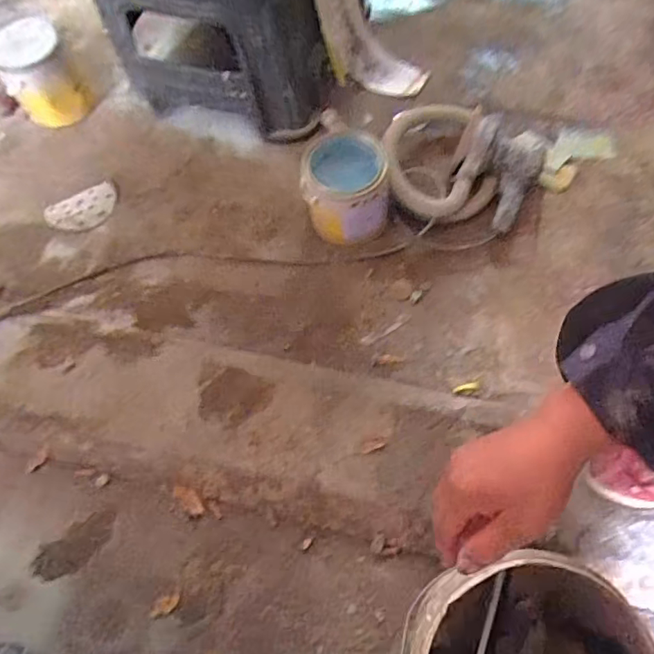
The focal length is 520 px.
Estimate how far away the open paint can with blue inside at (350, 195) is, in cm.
101.0
